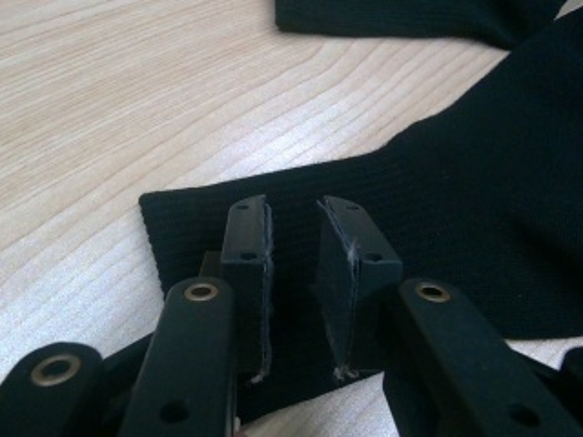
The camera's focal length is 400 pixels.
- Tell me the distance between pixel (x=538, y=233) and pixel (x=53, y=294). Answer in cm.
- Estimated: 16.2 cm.
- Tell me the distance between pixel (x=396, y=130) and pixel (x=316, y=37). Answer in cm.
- Estimated: 6.3 cm.
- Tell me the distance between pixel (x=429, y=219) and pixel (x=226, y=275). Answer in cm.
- Estimated: 8.3 cm.
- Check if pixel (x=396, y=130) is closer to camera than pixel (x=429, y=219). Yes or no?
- No
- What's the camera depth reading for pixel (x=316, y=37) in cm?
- That's 18.8 cm.
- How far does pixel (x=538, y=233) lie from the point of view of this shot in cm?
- It's about 14.5 cm away.
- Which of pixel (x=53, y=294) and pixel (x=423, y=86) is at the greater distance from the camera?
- That would be pixel (x=423, y=86).
